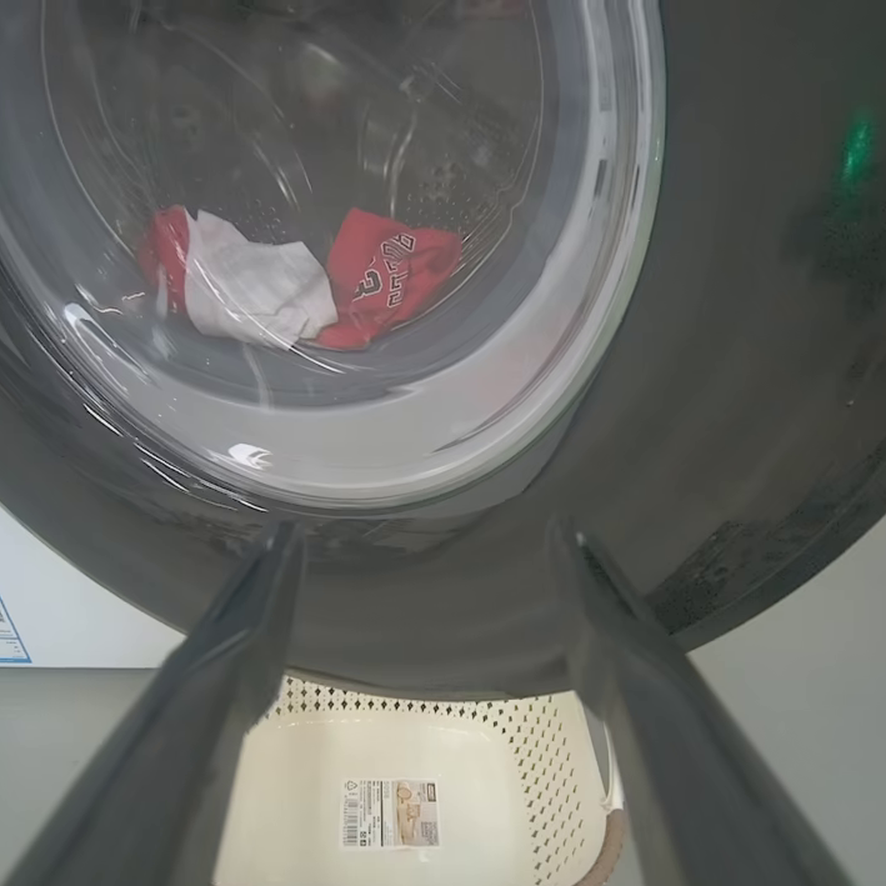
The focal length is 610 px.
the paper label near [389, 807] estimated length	8.1 cm.
